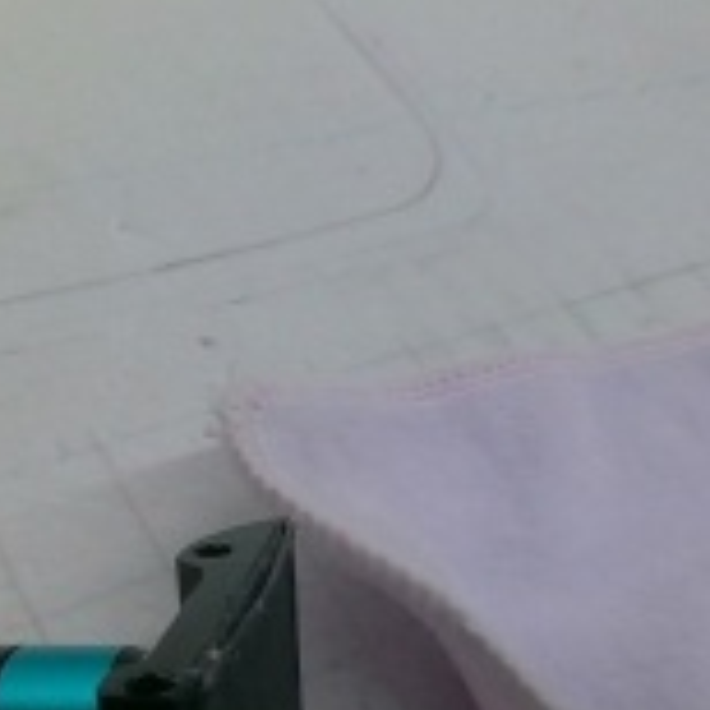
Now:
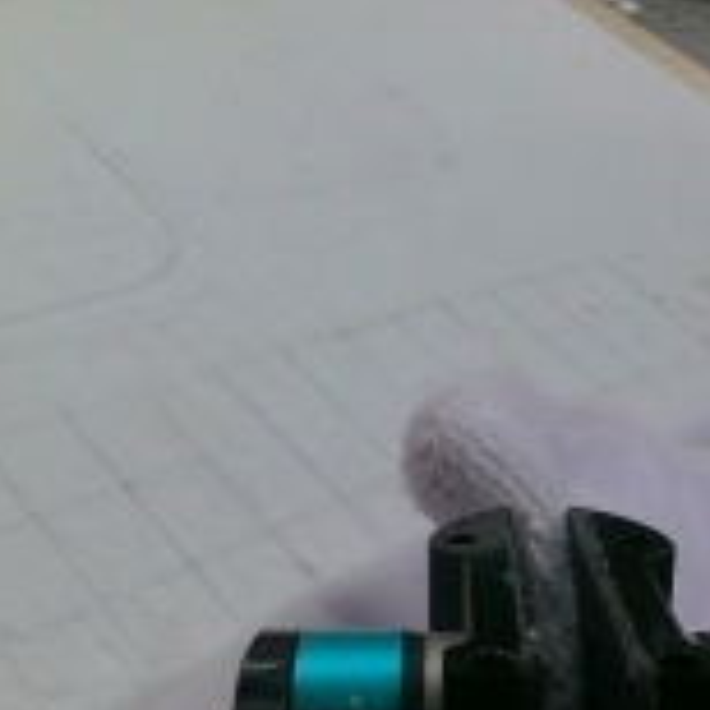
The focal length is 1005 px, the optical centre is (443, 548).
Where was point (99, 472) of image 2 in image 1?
[360, 461]
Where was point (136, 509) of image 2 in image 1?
[404, 515]
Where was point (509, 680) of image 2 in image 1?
on the gripper
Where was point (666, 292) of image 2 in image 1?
out of view
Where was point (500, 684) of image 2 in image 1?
on the gripper
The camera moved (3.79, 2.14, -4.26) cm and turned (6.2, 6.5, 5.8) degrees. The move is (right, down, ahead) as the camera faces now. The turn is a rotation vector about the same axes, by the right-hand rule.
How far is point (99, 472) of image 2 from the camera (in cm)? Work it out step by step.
In image 1: (360, 461)
Lens distortion: small
Corrected for the turn = (360, 461) rotated by (-6.2, -6.5, -5.8) degrees = (241, 584)
Parallax in x = 241 − 99 = 142 px
Pixels from centre = 241 − 443 = -202 px
Depth = (focal length × move right − pixels from centre × move ahead) / parallax = (1005 × 3.79 − (-202) × (-4.26)) / 142 = (3808.95 − 860.52) / 142 = 2948.43 / 142 = 20.8 cm
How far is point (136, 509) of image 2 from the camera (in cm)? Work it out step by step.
In image 1: (404, 515)
Lens distortion: small
Corrected for the turn = (404, 515) rotated by (-6.2, -6.5, -5.8) degrees = (291, 634)
Parallax in x = 291 − 136 = 155 px
Pixels from centre = 291 − 443 = -152 px
Depth = (focal length × move right − pixels from centre × move ahead) / parallax = (1005 × 3.79 − (-152) × (-4.26)) / 155 = (3808.95 − 647.52) / 155 = 3161.43 / 155 = 20.4 cm
